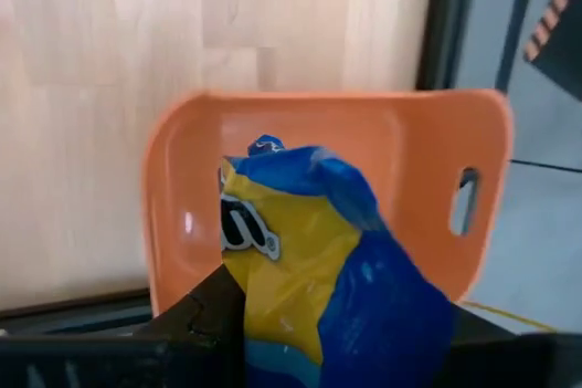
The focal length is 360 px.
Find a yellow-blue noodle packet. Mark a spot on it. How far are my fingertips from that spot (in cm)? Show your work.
Where the fingertips would meet: at (292, 261), depth ≈ 10.9 cm
Yellow-blue noodle packet: at (323, 265), depth ≈ 6.8 cm
Ahead = object depth − fingertip depth = 6.8 − 10.9 = -4.1 cm
Right of the fingertips ≈ 0.2 cm
Down from the fingertips ≈ -0.6 cm
Straight-line distance = √(ahead² + right² + down²) = √((-4.1)² + 0.2² + (-0.6)²) = 4.1 cm
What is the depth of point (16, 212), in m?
0.20
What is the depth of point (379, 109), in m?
0.23
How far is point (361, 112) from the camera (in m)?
0.23
